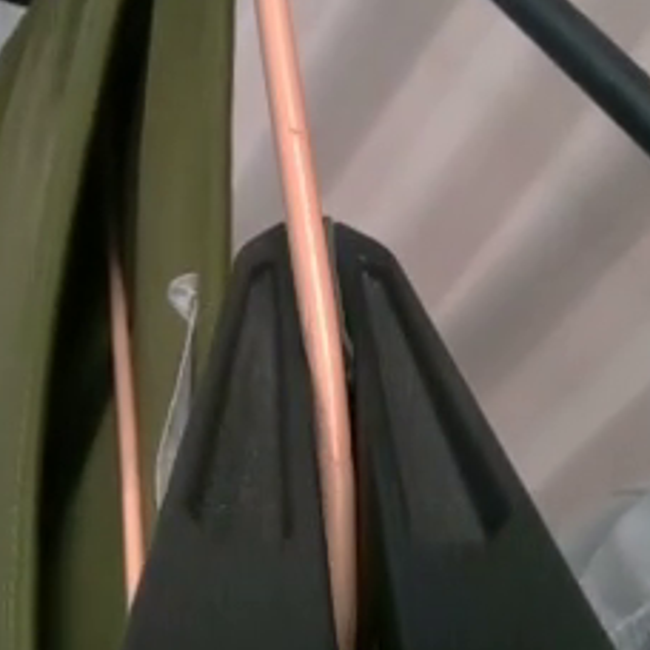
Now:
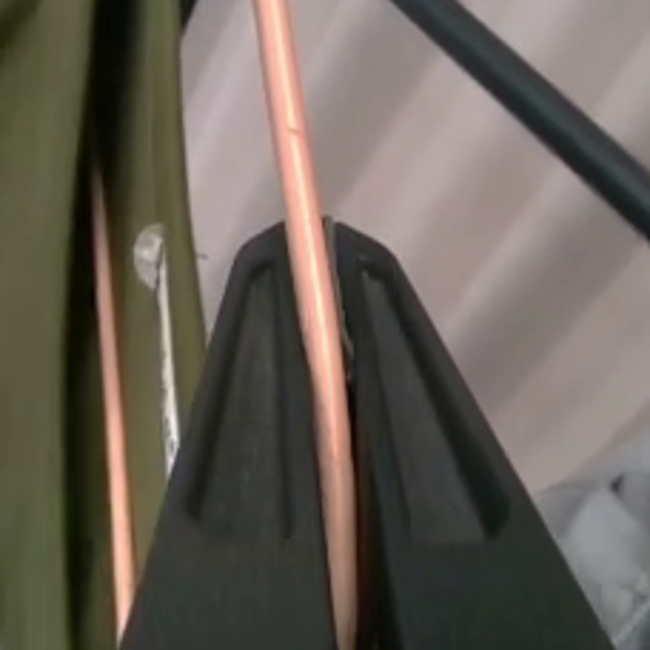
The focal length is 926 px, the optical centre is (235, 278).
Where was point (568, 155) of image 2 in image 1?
[613, 106]
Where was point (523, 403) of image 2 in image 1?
[535, 364]
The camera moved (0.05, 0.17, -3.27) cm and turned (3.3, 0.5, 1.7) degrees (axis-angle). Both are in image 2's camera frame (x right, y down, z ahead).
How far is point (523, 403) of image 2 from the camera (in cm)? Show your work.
Same point in image 1: (535, 364)
Lens distortion: small
With the camera's turn undone = (535, 364) rotated by (-3.3, -0.5, -1.7) degrees = (531, 409)
Shift in x = 531 - 523 = 8 px, too small to triangulate
Estimated depth ≈ 124.7 cm
